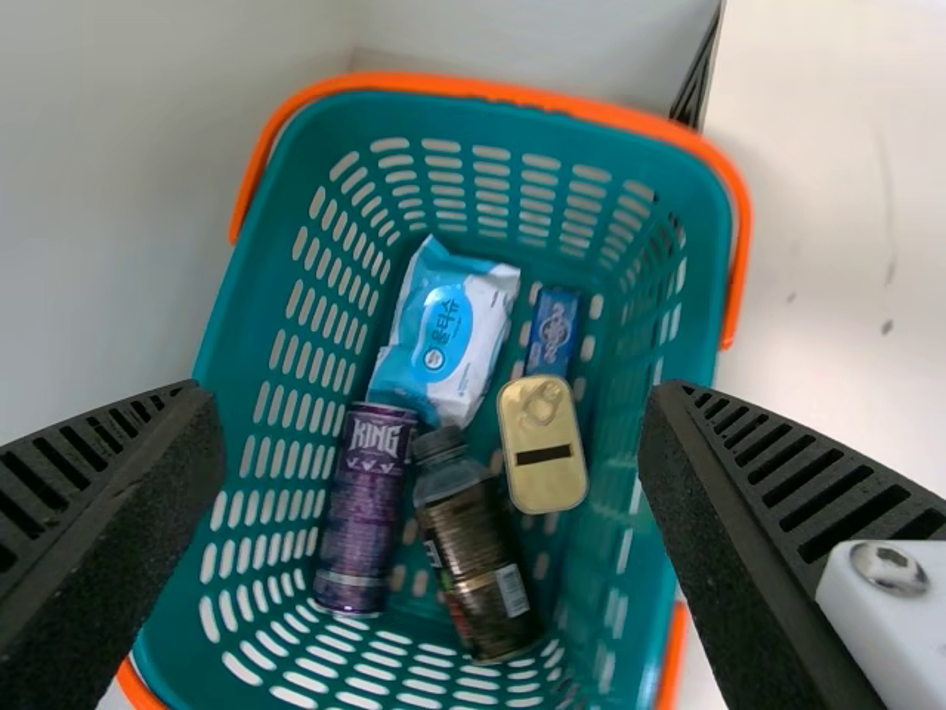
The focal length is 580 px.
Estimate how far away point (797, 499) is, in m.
0.08
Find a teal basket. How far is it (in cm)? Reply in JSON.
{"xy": [503, 92], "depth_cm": 33.9}
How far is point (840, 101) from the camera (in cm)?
37.1
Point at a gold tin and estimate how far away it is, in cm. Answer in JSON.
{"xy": [543, 451], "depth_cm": 43.0}
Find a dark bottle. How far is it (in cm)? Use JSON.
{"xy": [481, 562], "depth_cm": 39.6}
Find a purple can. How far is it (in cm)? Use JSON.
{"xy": [362, 511], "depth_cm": 42.1}
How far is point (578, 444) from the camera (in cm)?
42.9
